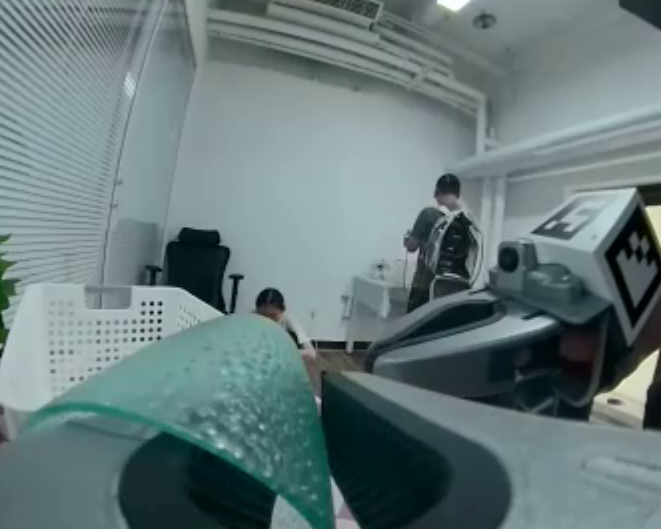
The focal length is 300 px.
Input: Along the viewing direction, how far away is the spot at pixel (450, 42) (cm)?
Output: About 239.9 centimeters from the camera.
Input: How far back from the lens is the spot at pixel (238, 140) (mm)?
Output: Somewhere near 2443 millimeters.
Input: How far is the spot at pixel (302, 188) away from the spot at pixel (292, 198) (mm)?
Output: Looks like 134 millimeters.
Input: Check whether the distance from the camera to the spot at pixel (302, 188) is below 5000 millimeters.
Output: yes
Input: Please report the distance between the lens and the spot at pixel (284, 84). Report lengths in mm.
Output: 2530 millimeters, roughly.
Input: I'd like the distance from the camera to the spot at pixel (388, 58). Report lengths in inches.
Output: Approximately 91.4 inches.
